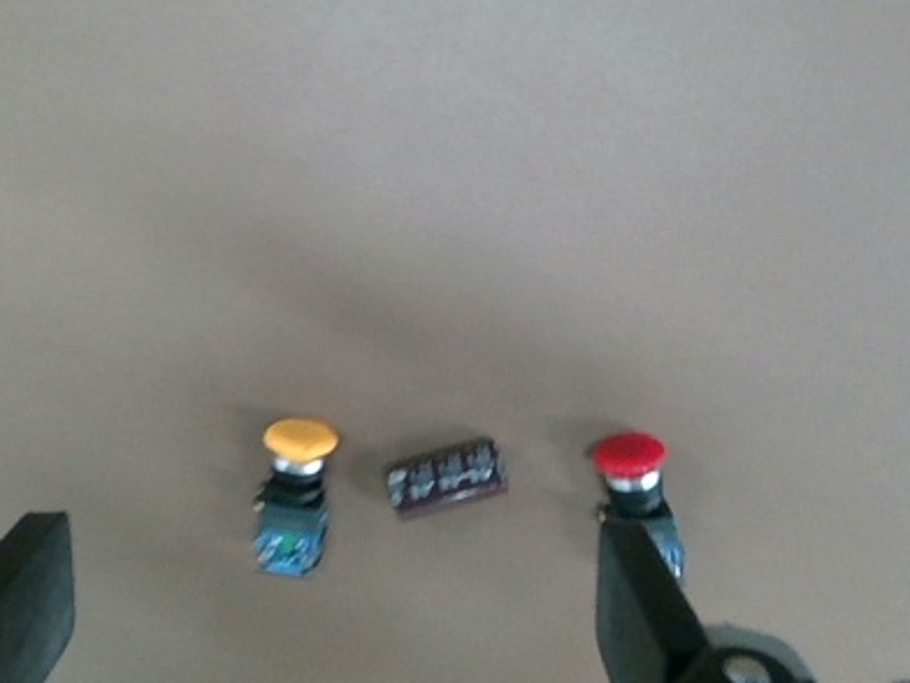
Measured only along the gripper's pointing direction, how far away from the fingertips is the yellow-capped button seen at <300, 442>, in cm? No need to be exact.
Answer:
31 cm
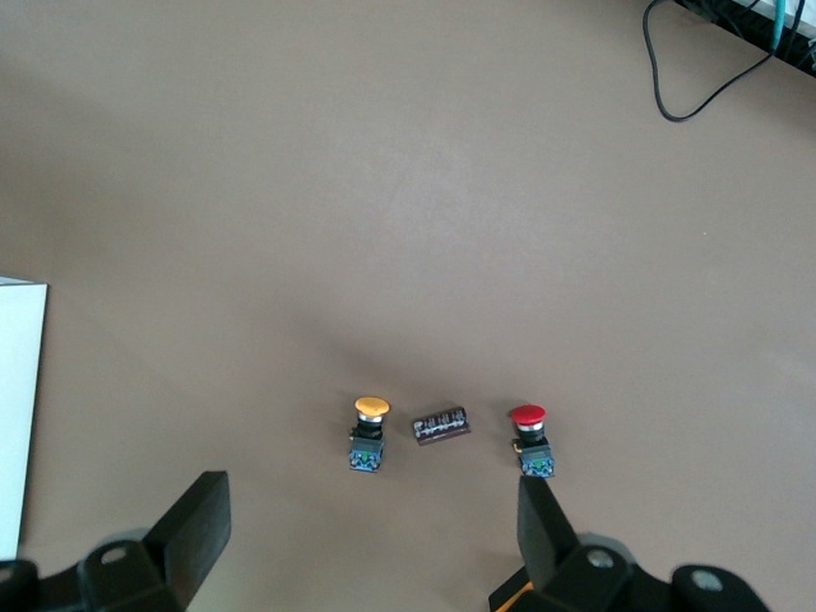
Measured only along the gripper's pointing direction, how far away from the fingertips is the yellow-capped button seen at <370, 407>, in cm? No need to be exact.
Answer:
38 cm
